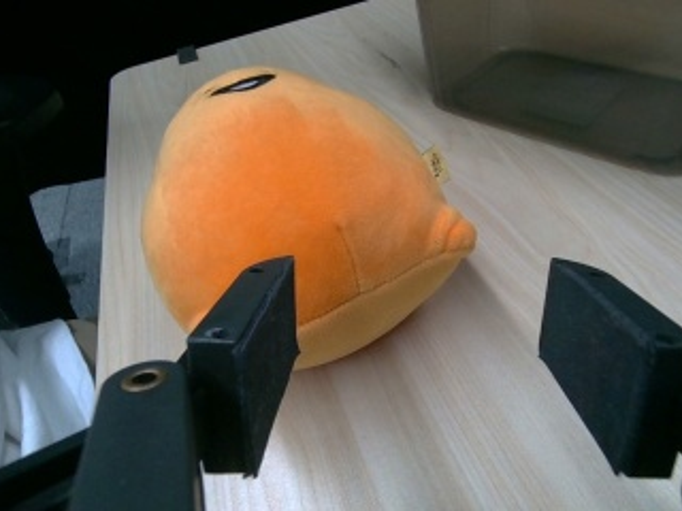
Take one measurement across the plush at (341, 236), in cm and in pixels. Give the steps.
Real size ≈ 12.2 cm
Edges: (153, 172), (450, 274)
Size in the image = √((450 − 153)² + (274 − 172)²) = 314 px
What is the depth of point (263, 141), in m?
0.162
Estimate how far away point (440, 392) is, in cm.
19.5
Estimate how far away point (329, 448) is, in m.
0.184
